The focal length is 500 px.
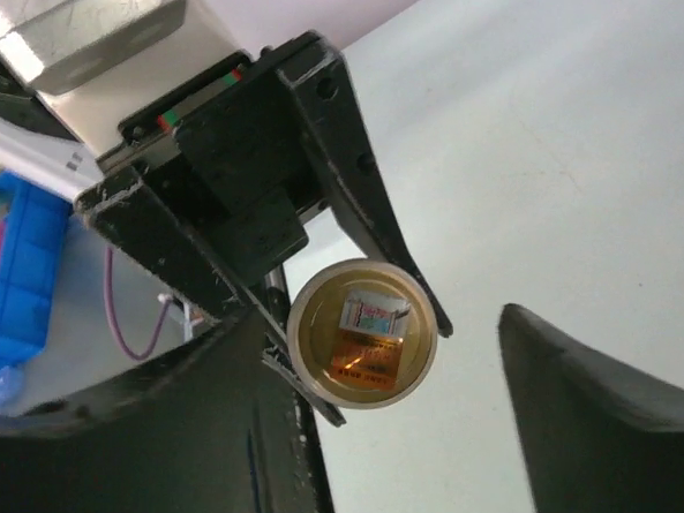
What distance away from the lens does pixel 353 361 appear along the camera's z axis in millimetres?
133

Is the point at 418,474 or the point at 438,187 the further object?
the point at 438,187

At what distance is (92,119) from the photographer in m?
0.16

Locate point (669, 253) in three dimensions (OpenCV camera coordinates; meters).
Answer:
(0.257, -0.003, 0.367)

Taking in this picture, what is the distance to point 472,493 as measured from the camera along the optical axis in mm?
369

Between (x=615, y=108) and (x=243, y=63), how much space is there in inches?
16.01

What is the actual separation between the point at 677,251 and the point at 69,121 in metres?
0.40

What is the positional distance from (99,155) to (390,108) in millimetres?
478

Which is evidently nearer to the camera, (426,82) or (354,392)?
(354,392)

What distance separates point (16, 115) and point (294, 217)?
0.516 feet

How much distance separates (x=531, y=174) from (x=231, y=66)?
14.37 inches

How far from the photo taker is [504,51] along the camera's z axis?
549 mm

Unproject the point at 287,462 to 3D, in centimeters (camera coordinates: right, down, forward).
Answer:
(-4.9, 18.9, 45.9)

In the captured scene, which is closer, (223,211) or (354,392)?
(354,392)

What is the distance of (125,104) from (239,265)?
0.08 m

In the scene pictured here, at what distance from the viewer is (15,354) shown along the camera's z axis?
740mm

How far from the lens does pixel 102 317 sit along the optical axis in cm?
70.7

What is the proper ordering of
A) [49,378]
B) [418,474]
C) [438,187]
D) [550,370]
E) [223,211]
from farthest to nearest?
[49,378]
[438,187]
[418,474]
[223,211]
[550,370]

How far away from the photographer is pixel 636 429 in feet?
0.21

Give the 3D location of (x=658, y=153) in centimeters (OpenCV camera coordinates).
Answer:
(27.4, -8.9, 40.6)

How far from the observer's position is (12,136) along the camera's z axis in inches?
16.97

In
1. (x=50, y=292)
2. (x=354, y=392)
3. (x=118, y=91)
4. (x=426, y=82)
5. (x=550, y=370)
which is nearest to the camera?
(x=550, y=370)

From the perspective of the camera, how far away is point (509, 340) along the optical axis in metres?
0.14
